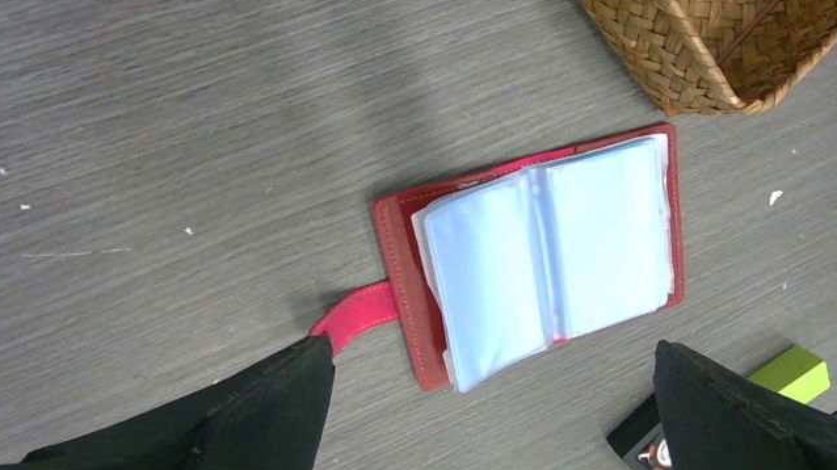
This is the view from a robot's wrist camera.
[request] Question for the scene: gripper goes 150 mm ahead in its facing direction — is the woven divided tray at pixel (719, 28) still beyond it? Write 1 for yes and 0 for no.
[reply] 1
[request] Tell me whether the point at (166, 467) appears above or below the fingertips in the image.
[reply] below
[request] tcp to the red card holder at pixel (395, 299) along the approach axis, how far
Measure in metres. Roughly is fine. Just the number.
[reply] 0.09
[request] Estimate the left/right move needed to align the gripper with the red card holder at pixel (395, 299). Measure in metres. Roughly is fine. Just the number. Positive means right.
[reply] -0.05
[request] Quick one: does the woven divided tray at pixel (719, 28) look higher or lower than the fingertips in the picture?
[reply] higher
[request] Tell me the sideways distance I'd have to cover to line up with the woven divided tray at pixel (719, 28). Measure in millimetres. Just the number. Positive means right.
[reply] 112
